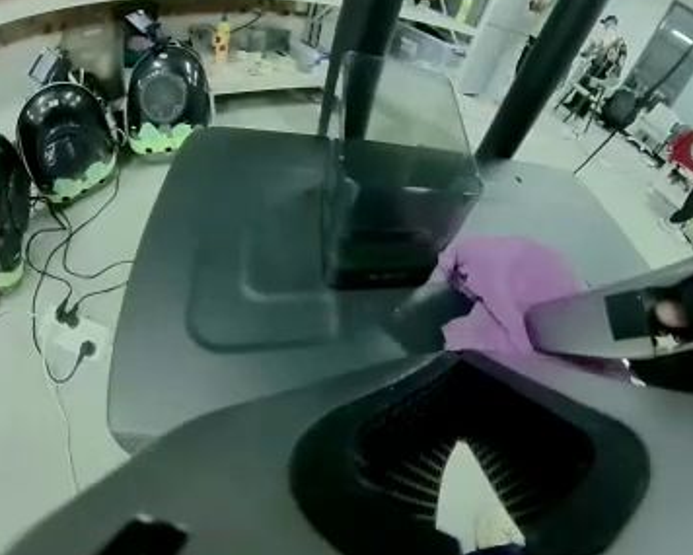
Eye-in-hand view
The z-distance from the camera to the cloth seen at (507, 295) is 5.8 in.
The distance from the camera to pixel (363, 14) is 7.0 in.
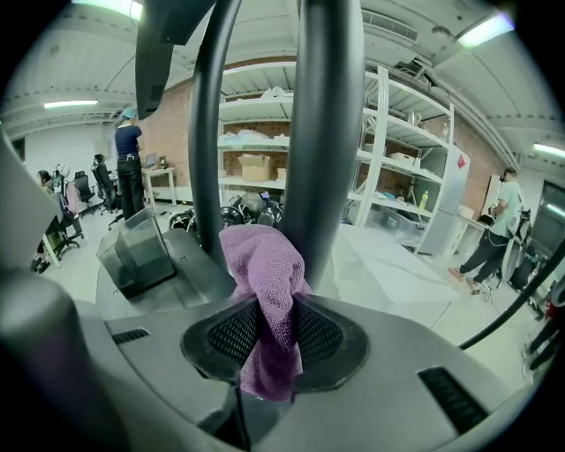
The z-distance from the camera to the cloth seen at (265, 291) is 3.7 in.
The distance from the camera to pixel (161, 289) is 6.1 in.
